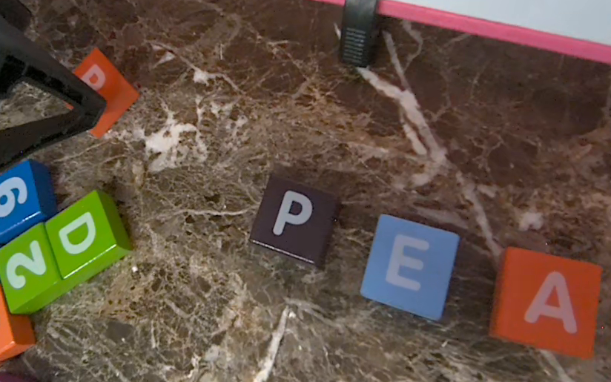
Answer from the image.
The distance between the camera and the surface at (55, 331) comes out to 22.4 cm.
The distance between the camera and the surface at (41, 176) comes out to 23.6 cm.
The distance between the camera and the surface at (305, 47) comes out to 24.0 cm.
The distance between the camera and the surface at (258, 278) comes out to 21.6 cm.
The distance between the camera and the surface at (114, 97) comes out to 23.6 cm.
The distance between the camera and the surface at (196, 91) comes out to 24.3 cm.
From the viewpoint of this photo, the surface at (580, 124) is 21.3 cm away.
